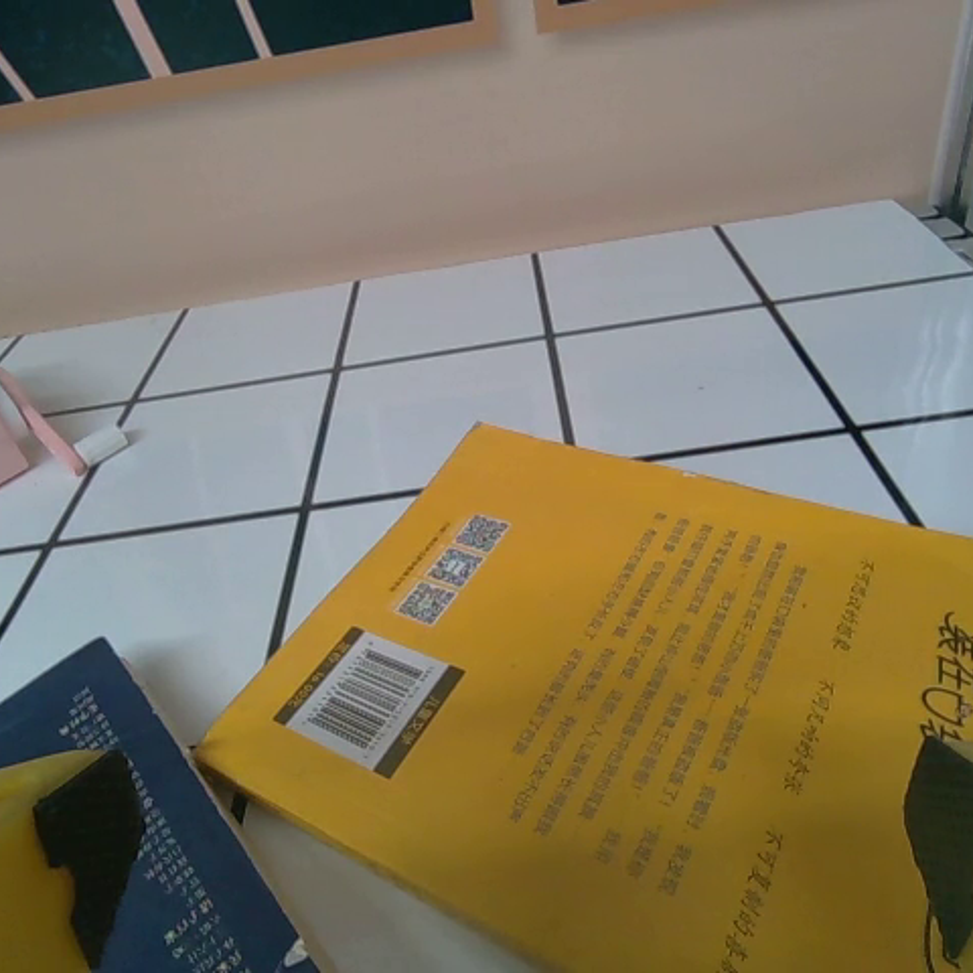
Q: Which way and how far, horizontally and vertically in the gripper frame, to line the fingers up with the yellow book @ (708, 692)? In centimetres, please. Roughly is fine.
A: 5cm right, then 6cm down
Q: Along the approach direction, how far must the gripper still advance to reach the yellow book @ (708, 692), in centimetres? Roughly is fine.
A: about 8cm
